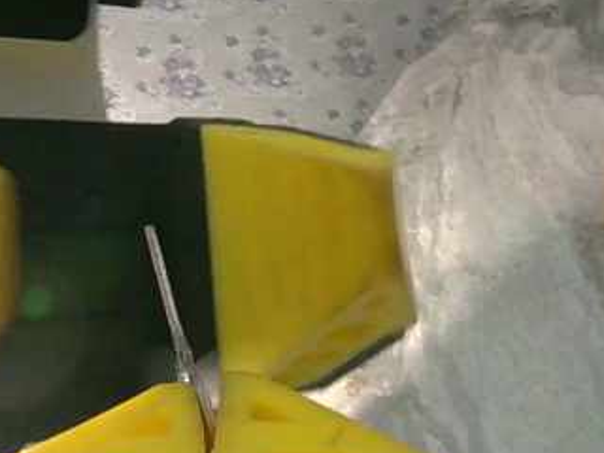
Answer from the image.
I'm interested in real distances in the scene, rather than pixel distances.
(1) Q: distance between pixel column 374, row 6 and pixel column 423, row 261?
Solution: ~0.307 m
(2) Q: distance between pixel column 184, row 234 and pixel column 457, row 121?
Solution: ~0.453 m
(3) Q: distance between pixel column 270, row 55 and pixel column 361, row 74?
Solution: ~0.095 m
